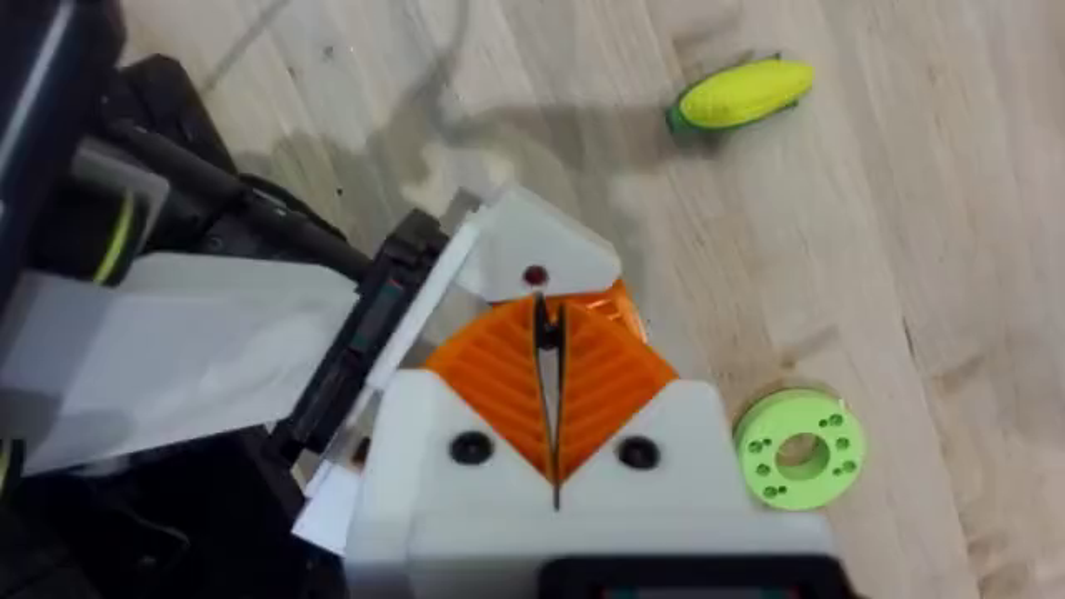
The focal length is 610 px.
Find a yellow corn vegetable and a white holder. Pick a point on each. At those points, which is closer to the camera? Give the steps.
Yellow corn vegetable: pixel (743, 92), depth: about 35.9 cm
White holder: pixel (533, 258), depth: about 22.0 cm
Depths: 22.0 < 35.9
Closer to the camera: white holder
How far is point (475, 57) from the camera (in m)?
0.380
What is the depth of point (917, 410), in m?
0.442
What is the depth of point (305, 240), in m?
0.225
